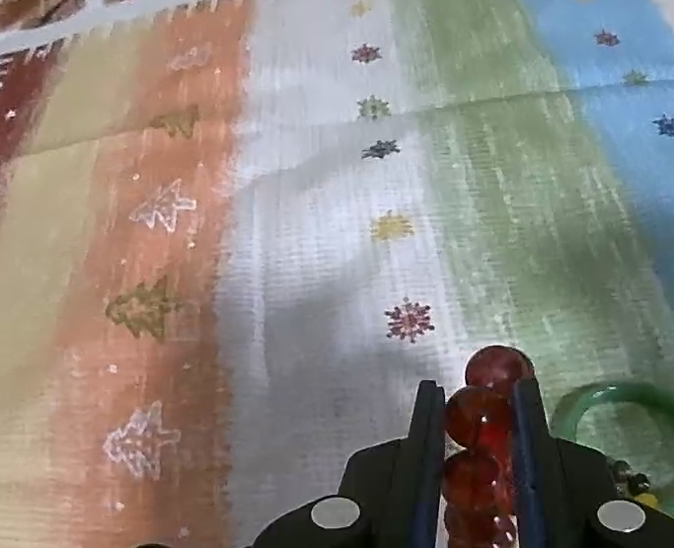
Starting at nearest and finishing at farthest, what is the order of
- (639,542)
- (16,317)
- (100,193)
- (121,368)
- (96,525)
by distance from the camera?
(639,542) < (96,525) < (121,368) < (16,317) < (100,193)

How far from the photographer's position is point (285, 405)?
268mm

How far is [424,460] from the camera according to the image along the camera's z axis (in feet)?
0.315

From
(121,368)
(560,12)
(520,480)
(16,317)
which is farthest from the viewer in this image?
(560,12)

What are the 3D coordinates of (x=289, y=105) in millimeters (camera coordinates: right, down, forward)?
(-35, -112, 398)

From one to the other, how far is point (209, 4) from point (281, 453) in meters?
0.407

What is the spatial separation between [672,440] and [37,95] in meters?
0.516

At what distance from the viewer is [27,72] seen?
483 mm

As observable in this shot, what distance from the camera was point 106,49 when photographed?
479mm

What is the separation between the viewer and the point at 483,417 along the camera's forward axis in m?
0.118

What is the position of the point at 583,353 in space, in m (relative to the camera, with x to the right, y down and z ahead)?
(0.114, 0.038, 0.264)

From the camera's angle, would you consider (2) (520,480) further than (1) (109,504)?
No

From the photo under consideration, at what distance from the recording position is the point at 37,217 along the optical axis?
1.197 feet

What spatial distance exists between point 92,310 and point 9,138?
0.694 ft

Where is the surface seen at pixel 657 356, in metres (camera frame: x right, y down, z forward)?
(0.150, 0.041, 0.256)

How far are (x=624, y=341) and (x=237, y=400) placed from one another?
0.603ft

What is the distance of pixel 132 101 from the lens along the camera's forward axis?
425mm

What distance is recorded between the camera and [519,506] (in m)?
0.087

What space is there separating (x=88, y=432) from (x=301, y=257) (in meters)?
0.142

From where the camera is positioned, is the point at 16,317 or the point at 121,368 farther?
the point at 16,317

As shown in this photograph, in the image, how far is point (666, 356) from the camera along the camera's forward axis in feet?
0.838

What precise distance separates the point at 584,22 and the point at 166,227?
35.7cm

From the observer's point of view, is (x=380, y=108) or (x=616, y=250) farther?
(x=380, y=108)
